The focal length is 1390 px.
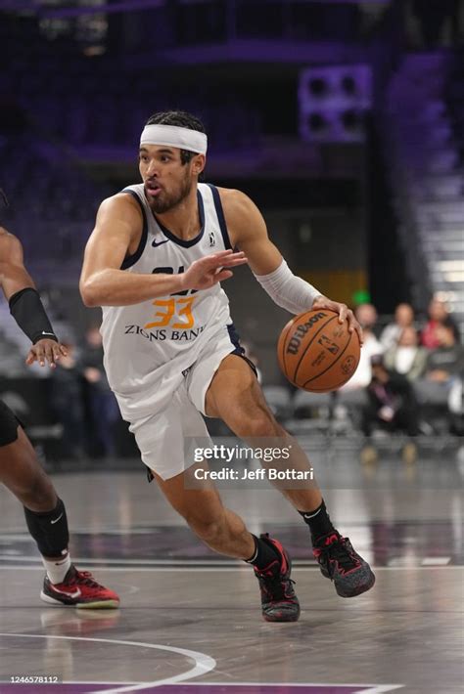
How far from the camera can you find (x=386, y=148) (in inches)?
1033

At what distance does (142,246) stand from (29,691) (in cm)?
197

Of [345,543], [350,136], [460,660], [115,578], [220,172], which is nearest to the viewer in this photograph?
[460,660]

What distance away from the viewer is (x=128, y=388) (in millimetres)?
5512

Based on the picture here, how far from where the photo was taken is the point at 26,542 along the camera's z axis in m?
8.41

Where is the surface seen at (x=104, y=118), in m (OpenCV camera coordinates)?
(-2.45, -4.38, 26.64)

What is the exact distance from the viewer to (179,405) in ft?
18.0

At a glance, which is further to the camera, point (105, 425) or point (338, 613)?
point (105, 425)

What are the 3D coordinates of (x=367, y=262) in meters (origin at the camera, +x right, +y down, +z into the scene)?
(2.57, -1.60, 26.31)

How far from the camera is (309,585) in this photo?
6422mm

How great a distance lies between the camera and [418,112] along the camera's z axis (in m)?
26.7

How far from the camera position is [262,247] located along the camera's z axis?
5699 millimetres

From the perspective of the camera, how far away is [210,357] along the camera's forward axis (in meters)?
5.46

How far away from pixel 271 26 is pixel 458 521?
20.3m

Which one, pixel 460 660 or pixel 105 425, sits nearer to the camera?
pixel 460 660

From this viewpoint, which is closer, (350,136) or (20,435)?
(20,435)

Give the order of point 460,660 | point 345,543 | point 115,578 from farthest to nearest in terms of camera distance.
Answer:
1. point 115,578
2. point 345,543
3. point 460,660

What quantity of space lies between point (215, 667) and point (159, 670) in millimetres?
180

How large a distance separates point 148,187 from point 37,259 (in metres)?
17.7

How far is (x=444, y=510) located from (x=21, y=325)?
528 cm

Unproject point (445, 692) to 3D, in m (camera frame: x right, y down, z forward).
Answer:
(0.60, 0.97, 3.90)

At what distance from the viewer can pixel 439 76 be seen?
87.0ft

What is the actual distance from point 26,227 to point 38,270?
3.31 ft
